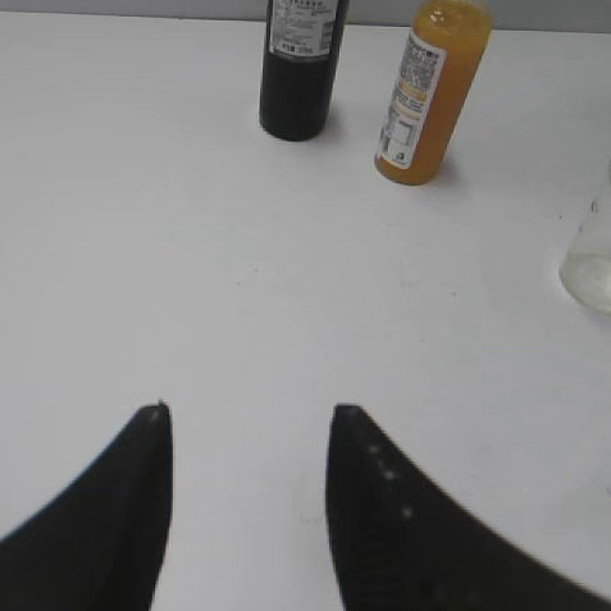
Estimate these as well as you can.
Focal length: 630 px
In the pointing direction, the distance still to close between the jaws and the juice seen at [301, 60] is four hundred fifteen millimetres.
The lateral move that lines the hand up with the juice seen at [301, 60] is forty-three millimetres to the right.
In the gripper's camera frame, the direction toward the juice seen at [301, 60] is up.
